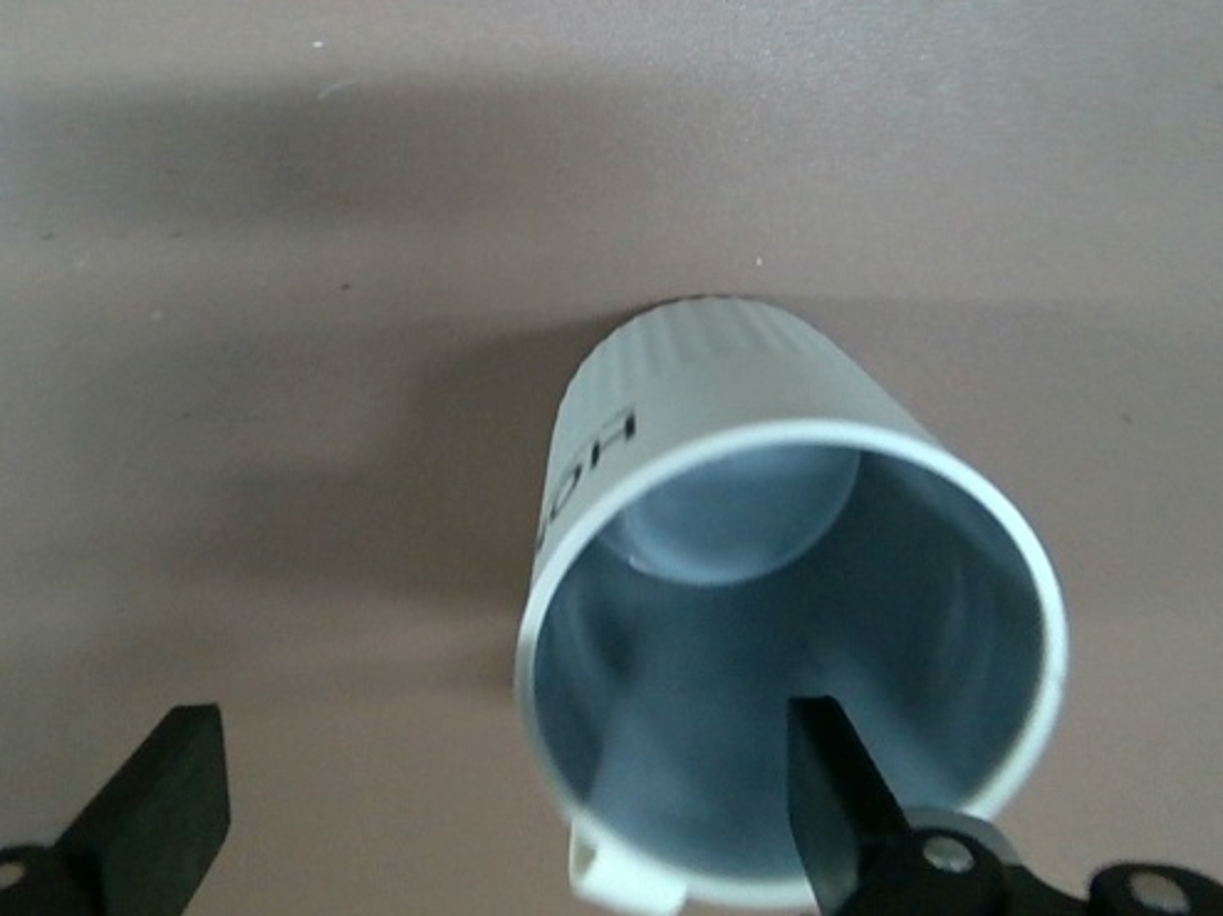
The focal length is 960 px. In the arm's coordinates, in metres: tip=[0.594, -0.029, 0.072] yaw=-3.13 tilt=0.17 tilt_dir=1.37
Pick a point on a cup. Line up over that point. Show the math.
Cup: pixel (761, 540)
Where the gripper would land: (536, 525)
Error right in the image ≈ 0.055 m
Error up in the image ≈ -0.004 m
Image right, in the arm's axes = (cos(yaw), sin(yaw)) = (cos(-3.13), sin(-3.13)) = (-1.000, -0.012)
Image up, in the arm's axes = (-sin(yaw), cos(yaw)) = (0.012, -1.000)
Move = error right · image right + error up · image up = 0.055 · (-1.000, -0.012) + (-0.004) · (0.012, -1.000) = (-0.055, 0.003) m
New position = tip + move = (0.594, -0.029) + (-0.055, 0.003) = (0.539, -0.026) m
Length of the move = √((-0.055)² + 0.003²) = 0.055 m
Lined up before the move (within 0.02 m)? 0.055 ≥ 0.02, so no
